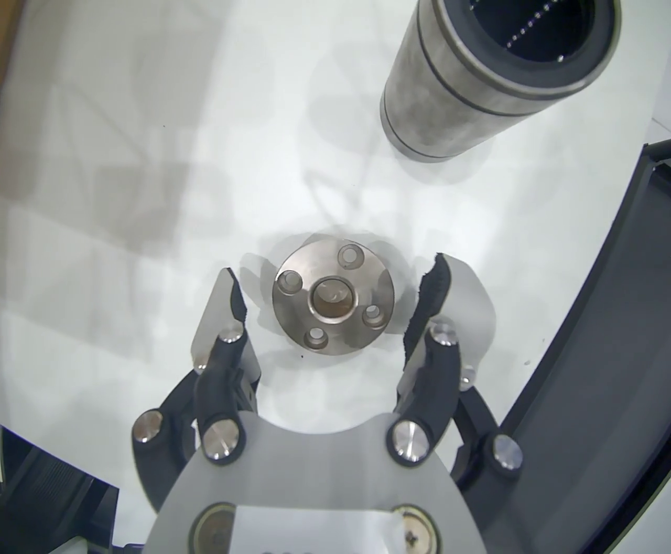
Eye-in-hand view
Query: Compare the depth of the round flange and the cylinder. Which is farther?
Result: I'd go with the round flange.
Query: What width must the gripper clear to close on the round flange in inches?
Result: It measures about 2.1 in.
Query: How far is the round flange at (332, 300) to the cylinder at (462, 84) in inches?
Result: ~3.4 in
